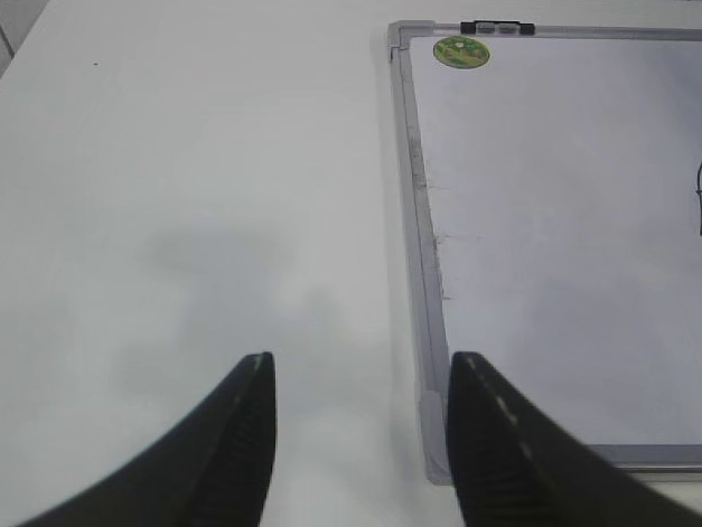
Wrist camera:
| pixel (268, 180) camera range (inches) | 17 |
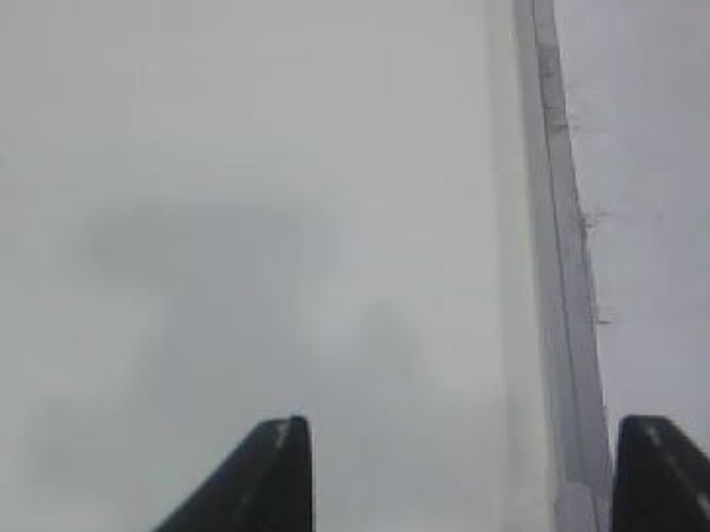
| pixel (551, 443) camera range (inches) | 13 |
